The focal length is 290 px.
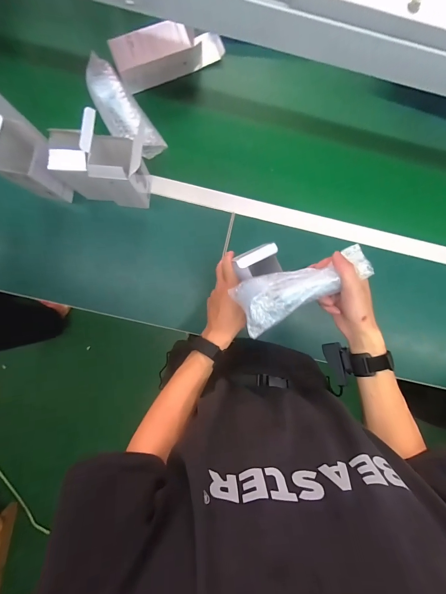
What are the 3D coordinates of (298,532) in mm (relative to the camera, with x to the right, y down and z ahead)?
(55, 172, 213)

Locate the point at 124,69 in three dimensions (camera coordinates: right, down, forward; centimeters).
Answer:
(-20.6, -47.7, 61.2)

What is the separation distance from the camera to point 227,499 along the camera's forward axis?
244 mm

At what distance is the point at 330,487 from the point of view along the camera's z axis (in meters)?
0.256

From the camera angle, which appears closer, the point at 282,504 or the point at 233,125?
the point at 282,504

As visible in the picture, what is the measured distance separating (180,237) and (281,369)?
39.5 centimetres

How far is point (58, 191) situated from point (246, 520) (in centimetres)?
66.8

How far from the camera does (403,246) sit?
0.703m

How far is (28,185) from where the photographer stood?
0.588 m

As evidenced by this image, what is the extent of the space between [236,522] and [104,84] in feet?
2.574

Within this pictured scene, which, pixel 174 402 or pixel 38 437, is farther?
pixel 38 437

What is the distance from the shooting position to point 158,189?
66.7cm

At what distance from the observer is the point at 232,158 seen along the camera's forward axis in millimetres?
700

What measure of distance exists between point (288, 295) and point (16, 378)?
1.622 meters

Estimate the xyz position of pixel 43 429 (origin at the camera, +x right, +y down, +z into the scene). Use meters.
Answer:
(-1.022, 0.755, 1.662)

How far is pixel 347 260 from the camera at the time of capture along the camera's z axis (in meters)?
0.419

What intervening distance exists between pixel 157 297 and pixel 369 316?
21.79 inches

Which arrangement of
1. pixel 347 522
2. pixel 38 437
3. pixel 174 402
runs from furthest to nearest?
pixel 38 437
pixel 174 402
pixel 347 522

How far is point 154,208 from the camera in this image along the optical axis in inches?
26.69

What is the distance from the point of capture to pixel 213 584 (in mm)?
178

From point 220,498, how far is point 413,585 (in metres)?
0.137

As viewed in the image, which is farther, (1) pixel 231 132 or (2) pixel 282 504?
(1) pixel 231 132

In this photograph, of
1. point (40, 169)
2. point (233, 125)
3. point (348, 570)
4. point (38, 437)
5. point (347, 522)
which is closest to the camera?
point (348, 570)
